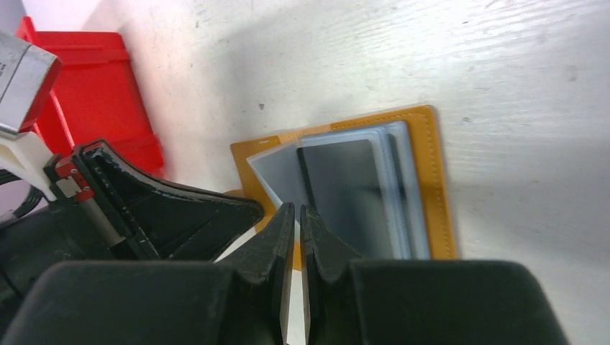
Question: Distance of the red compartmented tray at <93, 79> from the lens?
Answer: 298 millimeters or so.

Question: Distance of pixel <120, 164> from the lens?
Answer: 170 millimeters or so.

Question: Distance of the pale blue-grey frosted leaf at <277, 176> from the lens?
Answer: 187 millimeters or so.

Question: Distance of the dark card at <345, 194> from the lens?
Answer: 182 millimeters or so.

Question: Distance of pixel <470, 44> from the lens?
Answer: 127 millimeters or so.

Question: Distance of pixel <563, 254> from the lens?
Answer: 128 millimeters or so.

